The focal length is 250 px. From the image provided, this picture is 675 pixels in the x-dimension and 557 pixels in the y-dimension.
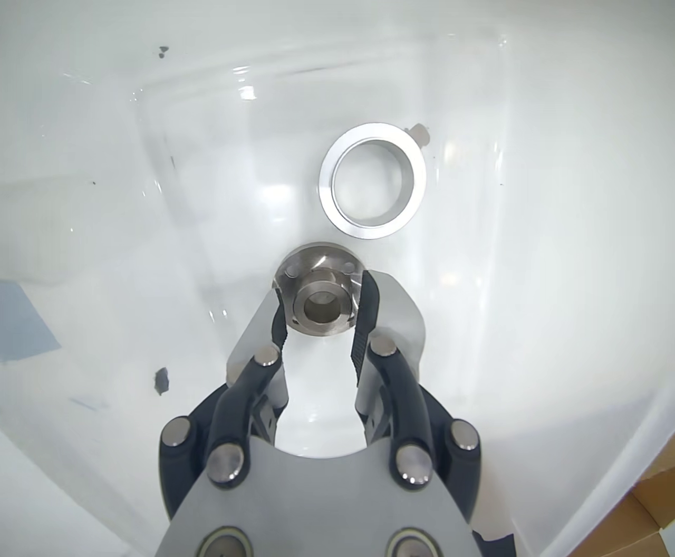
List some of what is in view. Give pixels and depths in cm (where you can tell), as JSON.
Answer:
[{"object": "ring", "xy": [372, 180]}, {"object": "flanged hub", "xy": [319, 315], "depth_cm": 13.9}]

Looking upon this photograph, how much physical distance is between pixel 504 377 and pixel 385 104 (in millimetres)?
222

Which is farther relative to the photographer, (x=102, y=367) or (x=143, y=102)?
(x=102, y=367)

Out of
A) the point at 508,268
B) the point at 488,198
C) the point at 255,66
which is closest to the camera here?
the point at 255,66

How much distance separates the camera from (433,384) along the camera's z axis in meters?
0.200

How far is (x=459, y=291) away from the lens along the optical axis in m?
0.166

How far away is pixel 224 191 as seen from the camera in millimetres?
134

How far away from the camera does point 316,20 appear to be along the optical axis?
0.349 ft

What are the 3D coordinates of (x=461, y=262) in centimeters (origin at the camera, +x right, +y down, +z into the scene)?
(8.7, -1.2, 15.8)

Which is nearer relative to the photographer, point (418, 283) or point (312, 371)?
point (418, 283)

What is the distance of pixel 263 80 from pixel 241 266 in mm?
96

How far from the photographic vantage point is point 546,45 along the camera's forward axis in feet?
0.369

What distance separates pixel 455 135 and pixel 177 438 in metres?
0.172

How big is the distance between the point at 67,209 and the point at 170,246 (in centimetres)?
5.8

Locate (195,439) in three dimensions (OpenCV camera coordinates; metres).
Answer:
(-0.034, 0.041, 0.067)

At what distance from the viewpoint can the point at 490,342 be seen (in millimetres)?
186

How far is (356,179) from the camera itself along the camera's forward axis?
0.431 feet

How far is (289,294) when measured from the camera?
0.136 meters
